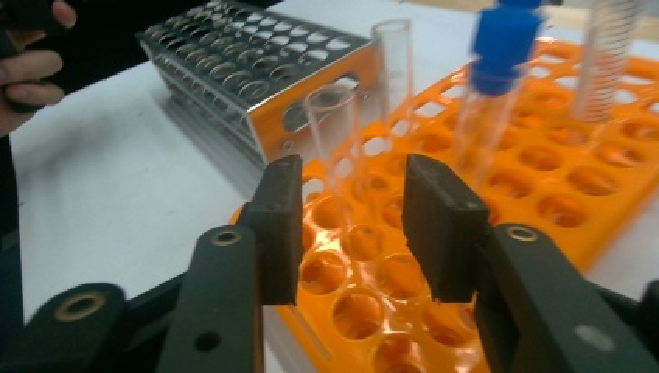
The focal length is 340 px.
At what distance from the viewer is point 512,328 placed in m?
0.069

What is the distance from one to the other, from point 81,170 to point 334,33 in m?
0.265

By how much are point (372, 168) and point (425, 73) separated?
0.192m

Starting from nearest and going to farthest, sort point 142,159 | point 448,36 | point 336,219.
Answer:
point 336,219
point 142,159
point 448,36

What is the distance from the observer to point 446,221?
7.6 centimetres

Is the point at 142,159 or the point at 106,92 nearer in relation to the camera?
the point at 142,159

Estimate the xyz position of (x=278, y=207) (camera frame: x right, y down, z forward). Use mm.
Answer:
(-11, 5, 77)

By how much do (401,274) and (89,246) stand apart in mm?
230

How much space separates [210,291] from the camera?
0.186ft

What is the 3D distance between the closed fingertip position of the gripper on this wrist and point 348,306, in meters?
0.042

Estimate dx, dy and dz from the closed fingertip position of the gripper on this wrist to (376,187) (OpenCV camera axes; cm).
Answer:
(1.5, -0.6, 5.6)

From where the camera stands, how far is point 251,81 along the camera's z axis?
8.38 inches

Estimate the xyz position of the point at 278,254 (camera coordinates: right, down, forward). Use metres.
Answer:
(-0.012, 0.016, 0.078)

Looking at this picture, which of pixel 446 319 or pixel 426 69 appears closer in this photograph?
pixel 446 319

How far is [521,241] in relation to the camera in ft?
0.227

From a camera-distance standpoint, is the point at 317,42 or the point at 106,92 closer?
the point at 317,42

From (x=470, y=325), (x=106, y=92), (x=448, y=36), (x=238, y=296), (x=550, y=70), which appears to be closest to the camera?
(x=238, y=296)

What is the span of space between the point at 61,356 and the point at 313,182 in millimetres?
136

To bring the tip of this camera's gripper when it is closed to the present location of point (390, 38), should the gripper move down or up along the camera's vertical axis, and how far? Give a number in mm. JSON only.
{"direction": "up", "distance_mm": 65}

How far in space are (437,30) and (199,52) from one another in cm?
26.4

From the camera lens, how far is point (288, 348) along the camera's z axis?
0.547 feet

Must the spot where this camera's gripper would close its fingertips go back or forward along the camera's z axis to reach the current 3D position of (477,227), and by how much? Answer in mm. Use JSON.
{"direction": "back", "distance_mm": 37}

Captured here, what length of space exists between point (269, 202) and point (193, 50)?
0.243 meters

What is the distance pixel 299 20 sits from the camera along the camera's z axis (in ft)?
0.893

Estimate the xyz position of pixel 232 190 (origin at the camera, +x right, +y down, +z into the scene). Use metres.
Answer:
(-0.074, 0.003, 0.257)

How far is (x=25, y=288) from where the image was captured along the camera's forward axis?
226 mm

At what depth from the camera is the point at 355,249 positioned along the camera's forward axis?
5.68 inches
